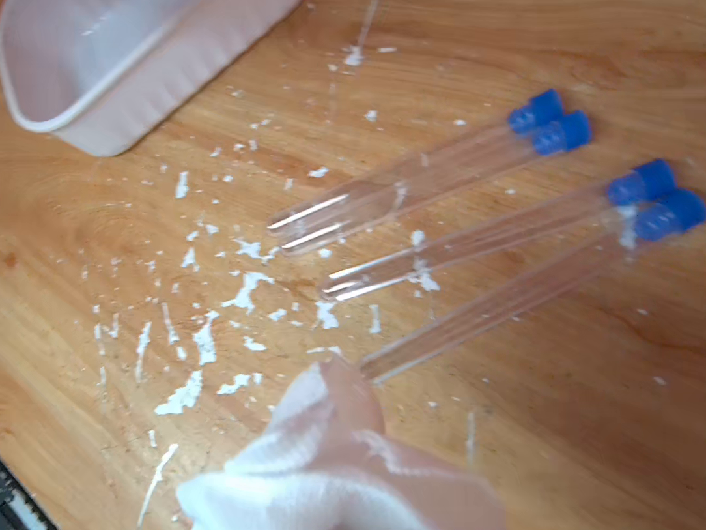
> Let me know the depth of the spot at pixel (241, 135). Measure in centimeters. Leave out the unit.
30.3
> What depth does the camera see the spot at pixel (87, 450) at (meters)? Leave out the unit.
0.259
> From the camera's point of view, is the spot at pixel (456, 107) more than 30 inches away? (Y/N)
N.
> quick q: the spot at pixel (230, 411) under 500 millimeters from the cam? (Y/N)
Y.
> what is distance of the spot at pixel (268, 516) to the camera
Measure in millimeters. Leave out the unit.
76
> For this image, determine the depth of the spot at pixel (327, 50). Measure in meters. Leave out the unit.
0.306
